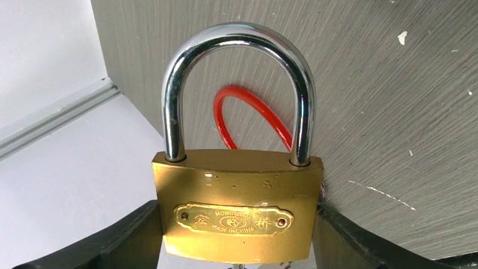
### If the photo is revealed on screen with an upward wipe, which of the steel shackle or the brass padlock shows up first?
the brass padlock

### If a horizontal line sweeps up the photo from its bottom edge, which would it touch first, the steel shackle or the brass padlock?
the brass padlock

